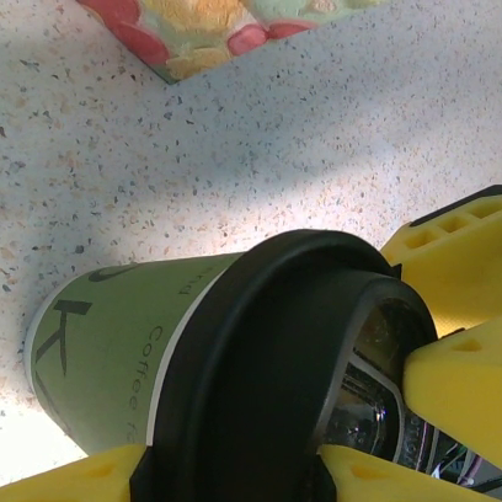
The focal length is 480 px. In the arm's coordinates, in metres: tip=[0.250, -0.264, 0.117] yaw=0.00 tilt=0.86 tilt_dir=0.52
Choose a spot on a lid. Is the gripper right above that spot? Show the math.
Lid: at (249, 407)
Where the gripper would land: (230, 470)
Offset right in the image ≈ -0.003 m
Offset up in the image ≈ 0.015 m
Image right, in the arm's axes = (cos(yaw), sin(yaw)) = (cos(0.00), sin(0.00)) = (1.000, 0.000)
Image up, in the arm's axes = (-sin(yaw), cos(yaw)) = (0.000, 1.000)
Move = offset right * image right + offset up * image up = -0.003 * (1.000, 0.000) + 0.015 * (0.000, 1.000) = (-0.003, 0.015) m
New position = tip + move = (0.250, -0.264) + (-0.003, 0.015) = (0.247, -0.249) m
Distance to move = sqrt((-0.003)^2 + 0.015^2) = 0.015 m
Lined up (within 0.02 m)? 0.015 < 0.02, so yes
